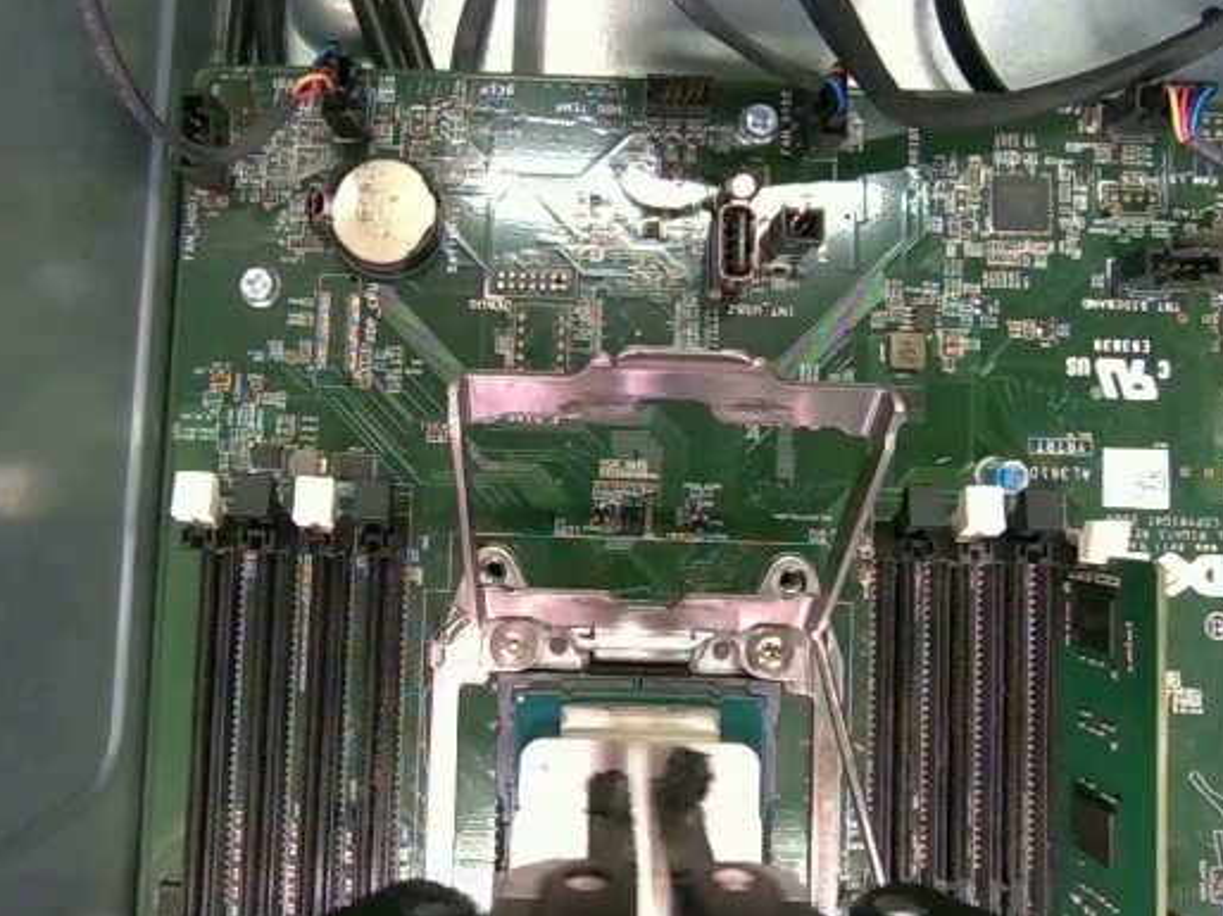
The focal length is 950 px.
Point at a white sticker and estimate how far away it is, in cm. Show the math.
Pixel: (1138, 472)
Endpoints: (1102, 479), (1169, 479)
Apparent span = 1169 - 1102 = 67 px
Real span ≈ 1.3 cm
Depth = focal length * real span / apparent span = 950 * 1.3 / 67 = 18.4 cm
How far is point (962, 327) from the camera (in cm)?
18.2
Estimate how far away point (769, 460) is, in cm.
18.0
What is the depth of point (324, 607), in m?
0.173
